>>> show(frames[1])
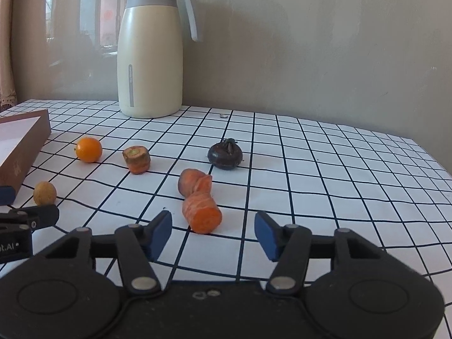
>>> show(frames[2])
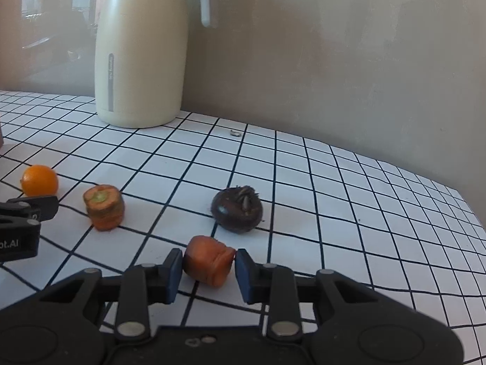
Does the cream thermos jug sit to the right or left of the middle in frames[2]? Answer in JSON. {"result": "left"}
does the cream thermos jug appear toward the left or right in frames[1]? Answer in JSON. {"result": "left"}
